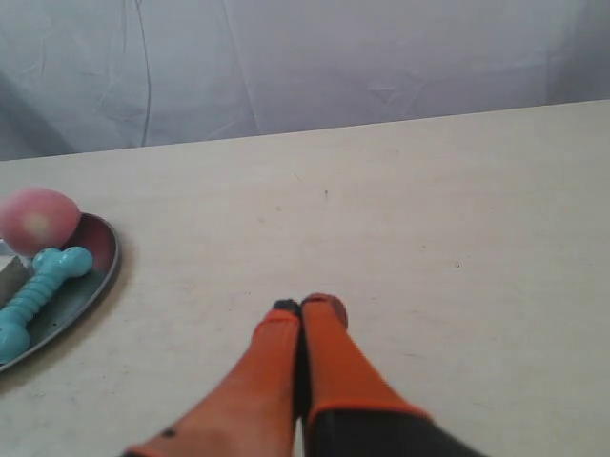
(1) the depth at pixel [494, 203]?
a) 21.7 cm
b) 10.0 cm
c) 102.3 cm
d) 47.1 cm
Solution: d
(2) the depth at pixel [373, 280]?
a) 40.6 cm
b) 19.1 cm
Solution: a
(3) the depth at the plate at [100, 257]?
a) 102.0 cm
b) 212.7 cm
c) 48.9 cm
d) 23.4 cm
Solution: c
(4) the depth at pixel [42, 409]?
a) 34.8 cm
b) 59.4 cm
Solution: a
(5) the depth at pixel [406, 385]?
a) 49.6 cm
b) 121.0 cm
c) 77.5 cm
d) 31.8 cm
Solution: d
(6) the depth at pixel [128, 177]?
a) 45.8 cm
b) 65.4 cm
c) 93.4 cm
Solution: b
